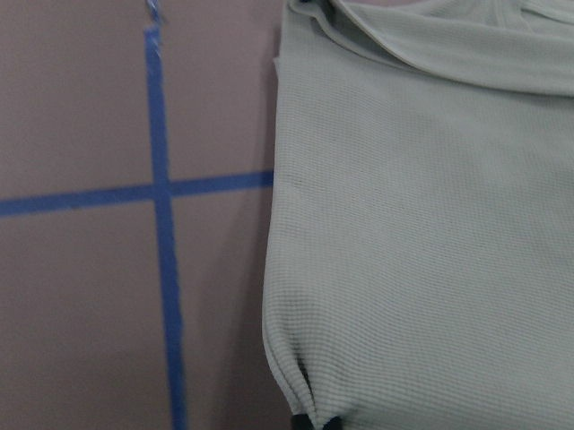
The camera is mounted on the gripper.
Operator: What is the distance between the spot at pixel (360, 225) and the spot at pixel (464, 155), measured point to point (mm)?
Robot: 85 millimeters
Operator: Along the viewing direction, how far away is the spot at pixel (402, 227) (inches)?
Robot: 9.0 inches
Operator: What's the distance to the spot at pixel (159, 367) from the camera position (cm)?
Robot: 20.9 centimeters
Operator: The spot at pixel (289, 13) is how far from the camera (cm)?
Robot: 27.5 centimeters
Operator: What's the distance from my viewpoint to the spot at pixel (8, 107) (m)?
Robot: 0.239 meters
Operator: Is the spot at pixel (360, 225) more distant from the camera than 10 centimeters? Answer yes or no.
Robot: Yes
